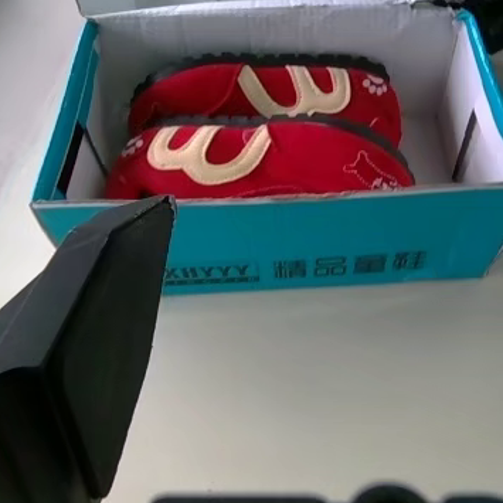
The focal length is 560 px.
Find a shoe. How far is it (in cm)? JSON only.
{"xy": [318, 155], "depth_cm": 27.0}
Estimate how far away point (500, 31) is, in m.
0.346
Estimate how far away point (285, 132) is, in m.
0.273
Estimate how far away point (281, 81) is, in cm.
30.5
